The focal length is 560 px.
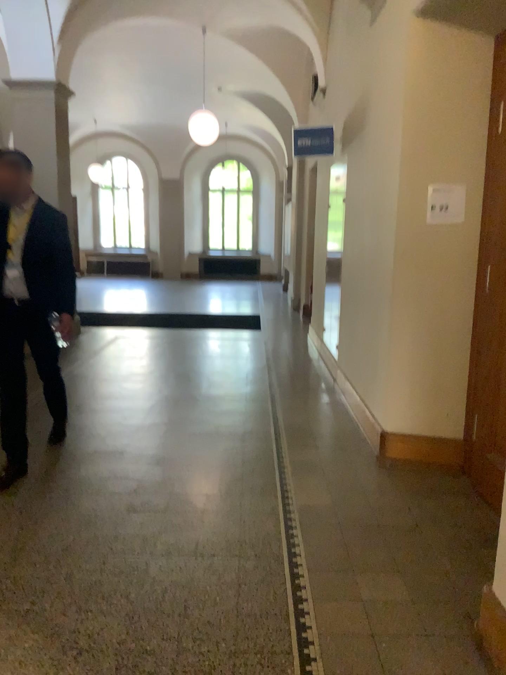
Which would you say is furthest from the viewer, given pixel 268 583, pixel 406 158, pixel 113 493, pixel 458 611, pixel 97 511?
pixel 406 158

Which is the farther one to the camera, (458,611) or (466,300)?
(466,300)

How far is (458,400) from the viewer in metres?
3.49

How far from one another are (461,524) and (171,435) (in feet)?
6.69

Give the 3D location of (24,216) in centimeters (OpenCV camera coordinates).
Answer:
(-136, -68, 335)

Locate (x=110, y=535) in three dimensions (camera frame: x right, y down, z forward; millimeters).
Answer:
(-677, 983, 2701)

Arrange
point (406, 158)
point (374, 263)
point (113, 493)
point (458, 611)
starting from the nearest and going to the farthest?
point (458, 611)
point (113, 493)
point (406, 158)
point (374, 263)

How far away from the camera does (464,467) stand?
3412 mm

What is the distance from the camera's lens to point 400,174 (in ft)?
11.1

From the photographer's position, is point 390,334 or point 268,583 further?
point 390,334

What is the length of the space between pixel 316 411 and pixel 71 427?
1.91 m

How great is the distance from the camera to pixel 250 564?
2.47 metres

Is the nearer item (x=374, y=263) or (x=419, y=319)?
(x=419, y=319)

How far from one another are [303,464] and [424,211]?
1.72m

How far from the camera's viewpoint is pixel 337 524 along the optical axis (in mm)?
2826

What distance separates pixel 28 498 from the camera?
3059 millimetres

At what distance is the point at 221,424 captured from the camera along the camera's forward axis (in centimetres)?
428

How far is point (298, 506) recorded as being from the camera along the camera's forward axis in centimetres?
302

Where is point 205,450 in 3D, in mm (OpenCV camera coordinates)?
(-311, 809, 3775)

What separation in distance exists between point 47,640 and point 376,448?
230 cm

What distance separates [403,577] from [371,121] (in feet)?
9.83

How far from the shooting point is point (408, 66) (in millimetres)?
3305

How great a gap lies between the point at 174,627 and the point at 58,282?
2.09 meters
